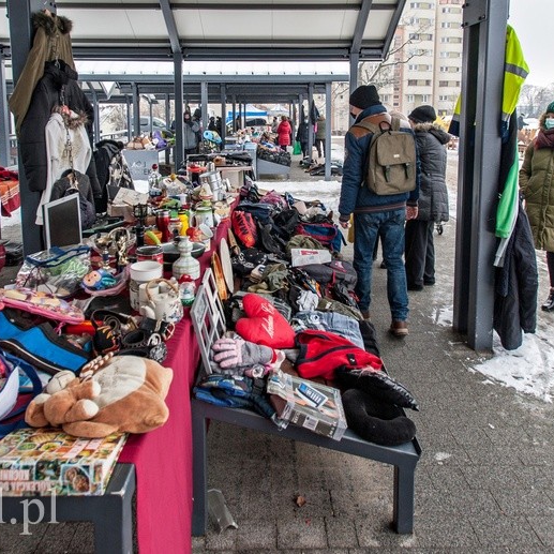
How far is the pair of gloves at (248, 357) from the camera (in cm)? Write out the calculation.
Opposite edges: (212, 345), (279, 368)
Physical size ≈ 33.2 cm
Apparent size = √((279 − 212)² + (368 − 345)²) = 71 px
Focal length ≈ 650 px
Distance from the camera = focal length × physical size / apparent size = 650 × 33.2 / 71 = 303.9 cm
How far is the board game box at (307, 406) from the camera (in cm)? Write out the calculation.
Opposite edges: (266, 391), (346, 418)
Physical size ≈ 35.8 cm
Apparent size = √((346 − 266)² + (418 − 391)²) = 84 px
Distance from the camera = focal length × physical size / apparent size = 650 × 35.8 / 84 = 277.0 cm
